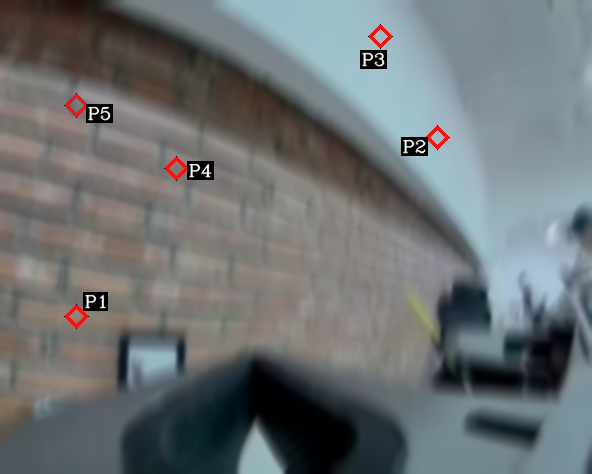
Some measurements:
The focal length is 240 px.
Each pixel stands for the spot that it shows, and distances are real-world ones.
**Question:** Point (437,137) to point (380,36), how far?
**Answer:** The distance of point (437,137) from point (380,36) is about 53 cm.

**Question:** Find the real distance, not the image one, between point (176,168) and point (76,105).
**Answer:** Measured in 3D, the distance from point (176,168) to point (76,105) is 20 cm.

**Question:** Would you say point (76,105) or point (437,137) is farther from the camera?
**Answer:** Of point (76,105) and point (437,137), the one sitting further away is point (437,137).

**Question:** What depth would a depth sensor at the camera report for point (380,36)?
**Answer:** Looking through the camera, point (380,36) is about 68 cm away.

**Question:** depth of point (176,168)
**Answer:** From the viewpoint of this photo, point (176,168) is 37 cm away.

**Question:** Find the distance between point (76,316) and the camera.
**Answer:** Point (76,316) lies at roughly 25 cm from the camera.

